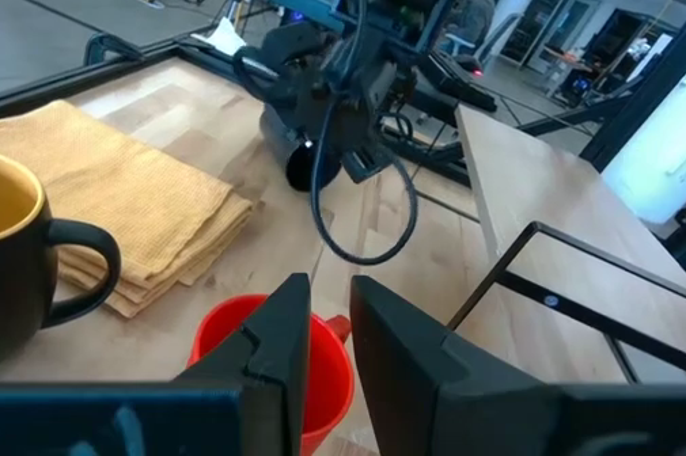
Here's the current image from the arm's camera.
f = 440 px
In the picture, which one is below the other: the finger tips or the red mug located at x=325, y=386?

the red mug located at x=325, y=386

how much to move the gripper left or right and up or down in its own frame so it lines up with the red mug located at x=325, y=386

0.7 centimeters to the right; 10.8 centimeters down

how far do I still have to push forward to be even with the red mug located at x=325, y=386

9.0 centimeters

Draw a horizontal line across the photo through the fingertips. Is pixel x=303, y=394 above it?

no

